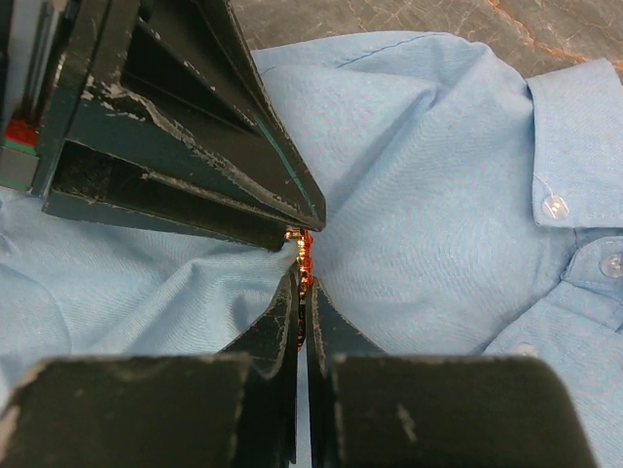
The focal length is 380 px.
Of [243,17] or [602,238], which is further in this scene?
[243,17]

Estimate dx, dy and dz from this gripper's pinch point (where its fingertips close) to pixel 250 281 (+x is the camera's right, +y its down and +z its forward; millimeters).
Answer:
(-23, -1, 12)

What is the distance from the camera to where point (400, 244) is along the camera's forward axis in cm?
17.3

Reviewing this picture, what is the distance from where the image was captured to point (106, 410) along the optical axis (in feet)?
0.104

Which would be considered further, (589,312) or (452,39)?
(452,39)

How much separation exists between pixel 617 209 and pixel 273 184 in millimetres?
155

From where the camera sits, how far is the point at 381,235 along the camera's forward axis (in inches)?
6.84

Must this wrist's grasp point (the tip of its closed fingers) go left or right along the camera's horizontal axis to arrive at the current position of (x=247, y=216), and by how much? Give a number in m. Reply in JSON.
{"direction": "left", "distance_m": 0.021}

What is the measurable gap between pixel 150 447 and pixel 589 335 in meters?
0.187

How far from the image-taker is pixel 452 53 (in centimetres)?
18.9

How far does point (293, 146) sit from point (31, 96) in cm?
7.3

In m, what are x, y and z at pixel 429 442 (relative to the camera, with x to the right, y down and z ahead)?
(0.010, 0.016, 0.030)

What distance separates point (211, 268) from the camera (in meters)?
0.164

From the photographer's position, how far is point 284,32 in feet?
0.738

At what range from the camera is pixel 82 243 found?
160 mm

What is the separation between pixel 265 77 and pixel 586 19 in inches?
8.38

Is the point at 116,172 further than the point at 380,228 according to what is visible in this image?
No

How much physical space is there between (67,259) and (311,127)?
120mm

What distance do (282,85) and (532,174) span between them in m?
0.129

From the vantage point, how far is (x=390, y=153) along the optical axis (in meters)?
0.178

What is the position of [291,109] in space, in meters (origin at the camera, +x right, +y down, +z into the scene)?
(-0.009, -0.060, 0.182)

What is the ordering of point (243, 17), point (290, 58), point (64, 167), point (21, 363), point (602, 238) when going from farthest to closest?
point (243, 17) > point (290, 58) > point (602, 238) > point (21, 363) > point (64, 167)

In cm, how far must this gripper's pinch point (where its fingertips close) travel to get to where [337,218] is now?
4.1

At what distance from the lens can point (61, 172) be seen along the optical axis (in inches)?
4.30

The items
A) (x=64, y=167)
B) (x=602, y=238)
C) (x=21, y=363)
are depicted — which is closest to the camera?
(x=64, y=167)

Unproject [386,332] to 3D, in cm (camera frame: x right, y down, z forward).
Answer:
(3.3, 4.2, 16.3)

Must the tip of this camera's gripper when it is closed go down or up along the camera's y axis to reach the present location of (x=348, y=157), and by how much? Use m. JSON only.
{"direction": "up", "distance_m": 0.056}
